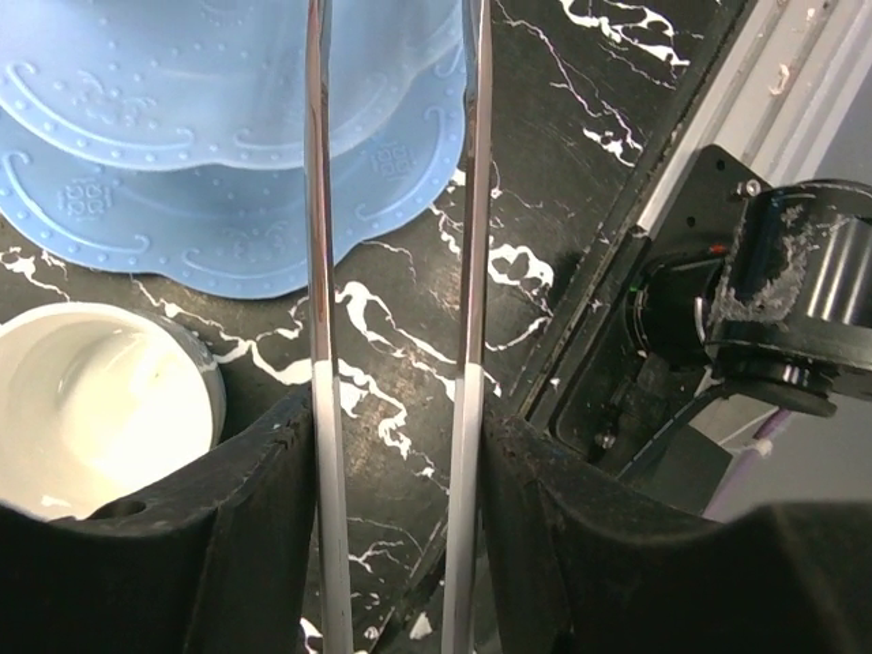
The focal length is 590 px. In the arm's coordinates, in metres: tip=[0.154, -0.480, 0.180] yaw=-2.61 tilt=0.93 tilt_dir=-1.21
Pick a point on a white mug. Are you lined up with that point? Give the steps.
White mug: at (82, 405)
Spot straight below the gripper: (332, 376)
Gap right in the picture ~ -0.118 m
Gap up in the picture ~ -0.013 m
Picture right, in the arm's axes = (cos(yaw), sin(yaw)) = (cos(-2.61), sin(-2.61)) = (-0.862, -0.507)
Picture up, in the arm's axes = (-sin(yaw), cos(yaw)) = (0.507, -0.862)
Move = gap right * picture right + gap up * picture up = -0.118 * (-0.862, -0.507) + (-0.013) * (0.507, -0.862) = (0.095, 0.071) m
New position = tip + move = (0.154, -0.480) + (0.095, 0.071) = (0.249, -0.409) m
Length of the move = sqrt(0.095**2 + 0.071**2) = 0.119 m
Lined up (within 0.02 m)? 0.119 >= 0.02, so no
